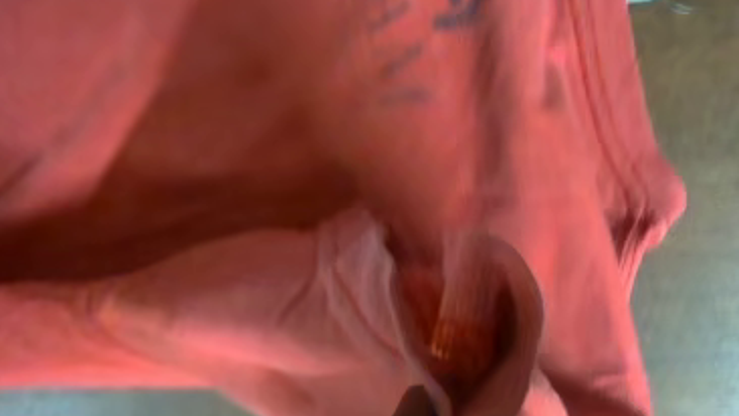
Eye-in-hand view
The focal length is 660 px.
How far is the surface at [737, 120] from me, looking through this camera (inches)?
9.7 inches.
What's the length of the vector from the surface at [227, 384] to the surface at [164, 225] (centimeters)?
8.1 centimeters.
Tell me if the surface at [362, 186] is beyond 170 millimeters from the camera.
Yes.
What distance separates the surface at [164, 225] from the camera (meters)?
0.324 meters.
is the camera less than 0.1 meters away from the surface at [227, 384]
No.
